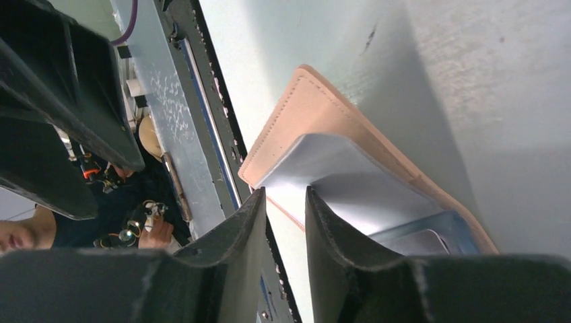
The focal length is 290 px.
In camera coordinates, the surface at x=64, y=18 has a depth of 14.2 centimetres.
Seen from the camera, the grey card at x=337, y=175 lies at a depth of 12.5 centimetres.
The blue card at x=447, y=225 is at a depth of 10.5 centimetres.
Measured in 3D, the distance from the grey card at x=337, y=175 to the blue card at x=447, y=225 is 4.5 centimetres.
